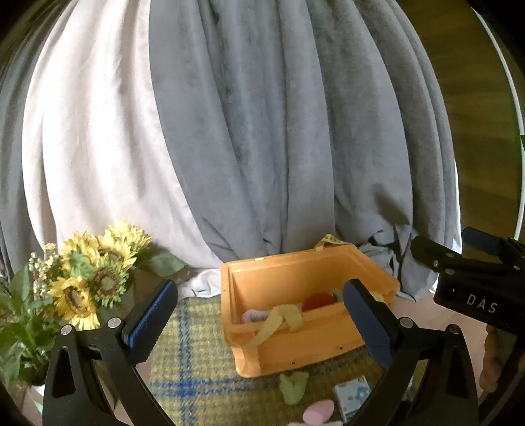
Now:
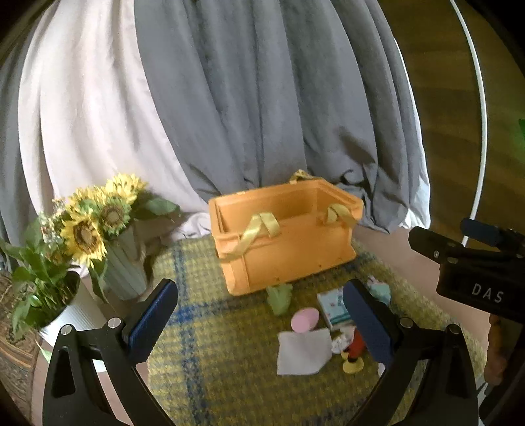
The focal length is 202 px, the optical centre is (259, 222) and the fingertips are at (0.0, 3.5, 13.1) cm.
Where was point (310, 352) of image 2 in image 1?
out of view
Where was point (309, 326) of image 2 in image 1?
[322, 420]
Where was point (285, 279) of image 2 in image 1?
[301, 363]
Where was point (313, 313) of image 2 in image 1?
[328, 406]
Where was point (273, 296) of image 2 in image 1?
[286, 385]
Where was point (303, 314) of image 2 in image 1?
[317, 409]
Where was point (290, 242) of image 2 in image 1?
[313, 331]
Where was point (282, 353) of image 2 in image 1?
out of view
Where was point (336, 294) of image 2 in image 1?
[355, 386]
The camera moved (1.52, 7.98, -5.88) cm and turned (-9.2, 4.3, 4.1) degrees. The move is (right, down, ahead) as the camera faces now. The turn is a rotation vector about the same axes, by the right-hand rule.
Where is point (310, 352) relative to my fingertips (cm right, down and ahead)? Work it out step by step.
Match in image 1: out of view, so can't triangulate
Depth by eye ≈ 24.0 cm
Right of the camera ≈ 7.2 cm
Down from the camera ≈ 18.7 cm
From the fingertips = (right, down, depth) - fingertips = (7.2, 18.7, 24.0) - (0.0, 3.5, 13.1) = (7.2, 15.2, 10.9) cm
Would closing now pinch that exact spot? no
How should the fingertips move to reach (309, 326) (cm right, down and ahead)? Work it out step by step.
Match in image 1: (322, 420)
Lens distortion: too large to triangulate
Depth by eye ≈ 27.5 cm
Right of the camera ≈ 7.6 cm
Down from the camera ≈ 16.0 cm
From the fingertips = (right, down, depth) - fingertips = (7.6, 16.0, 27.5) - (0.0, 3.5, 13.1) = (7.6, 12.5, 14.4) cm
Would closing now pinch that exact spot? no
